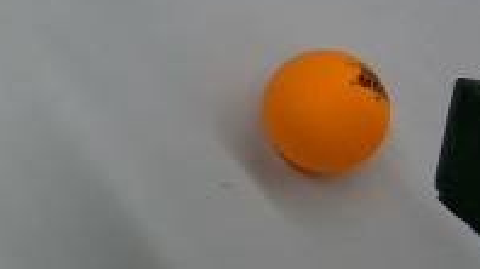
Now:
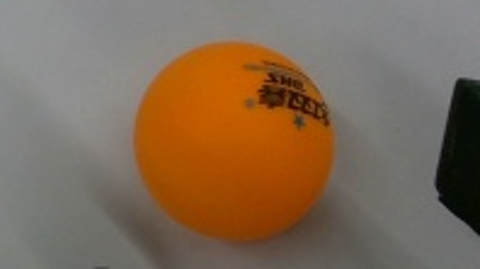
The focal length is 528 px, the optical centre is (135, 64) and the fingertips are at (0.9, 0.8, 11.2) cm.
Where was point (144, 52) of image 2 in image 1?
[256, 53]
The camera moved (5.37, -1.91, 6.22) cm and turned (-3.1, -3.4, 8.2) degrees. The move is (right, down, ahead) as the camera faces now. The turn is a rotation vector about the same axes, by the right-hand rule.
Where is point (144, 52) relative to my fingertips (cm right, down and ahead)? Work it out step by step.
Match in image 1: (256, 53)
Lens distortion: small
Without the rotation = (256, 53) rotated by (3.1, 3.4, -8.2) degrees = (285, 4)
Shift in x = 285 − 144 = 141 px
Pixels from centre = 285 − 135 = 150 px
Depth = (focal length × move right − pixels from centre × move ahead) ÷ shift = (528 × 5.37 − 150 × 6.22) ÷ 141 = (2835.36 − 933) ÷ 141 = 1902.36 ÷ 141 = 13.5 cm
Right of the camera = (x − centre x) × depth ÷ focal length = (144 − 135) × 13.5 ÷ 528 = 0.2 cm
Down from the camera = (y − centre y) × depth ÷ focal length = (52 − 64) × 13.5 ÷ 528 = -0.3 cm
Offset = (right, down, depth) − fingertips = (0.2, -0.3, 13.5) − (0.9, 0.8, 11.2) = (-0.7, -1.1, 2.3) cm
Would the fingertips close on that exact spot? no
